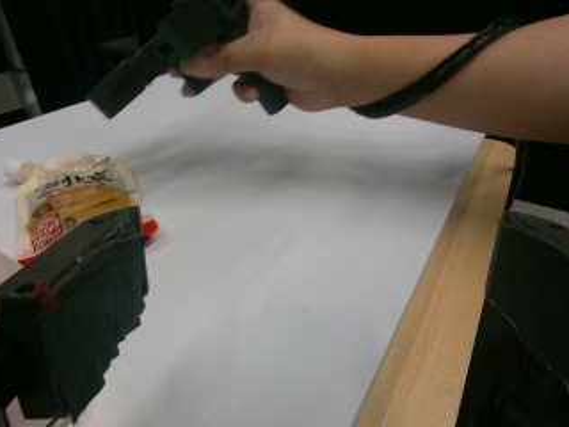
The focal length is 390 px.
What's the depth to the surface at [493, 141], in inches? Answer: 18.8
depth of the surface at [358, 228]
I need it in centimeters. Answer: 29.9
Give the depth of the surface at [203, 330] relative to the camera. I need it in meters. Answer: 0.219
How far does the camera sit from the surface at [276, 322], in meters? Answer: 0.223
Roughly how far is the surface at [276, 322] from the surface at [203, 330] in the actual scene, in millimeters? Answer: 42
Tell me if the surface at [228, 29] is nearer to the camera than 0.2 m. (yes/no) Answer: No.
